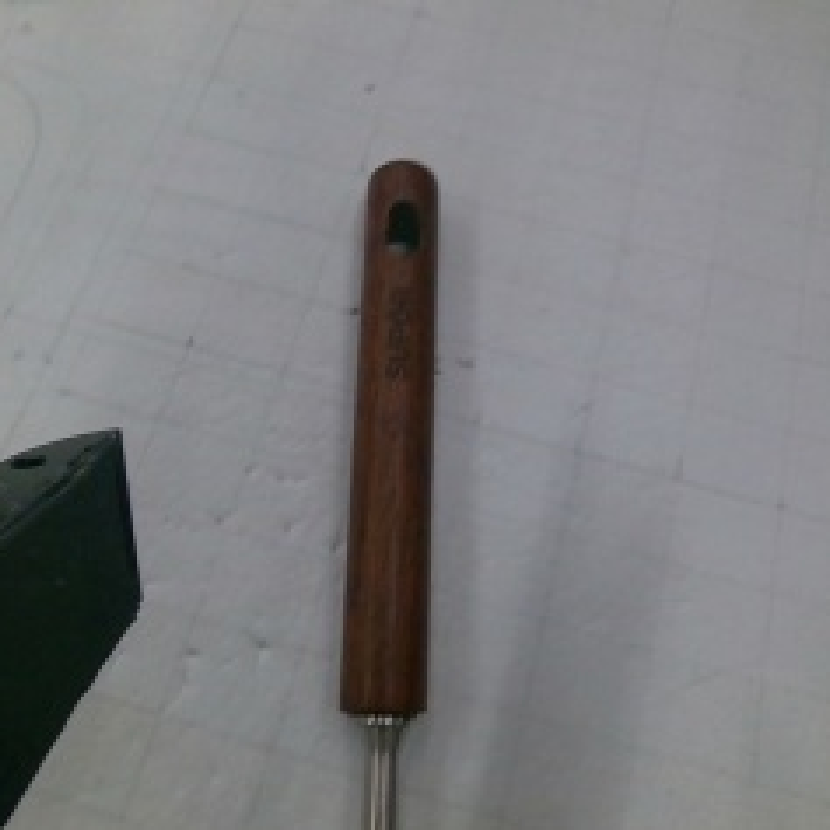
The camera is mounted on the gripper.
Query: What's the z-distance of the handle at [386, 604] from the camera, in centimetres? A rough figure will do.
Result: 15
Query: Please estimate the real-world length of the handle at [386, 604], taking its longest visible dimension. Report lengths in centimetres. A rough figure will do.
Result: 13
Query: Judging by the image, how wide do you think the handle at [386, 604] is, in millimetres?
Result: 16
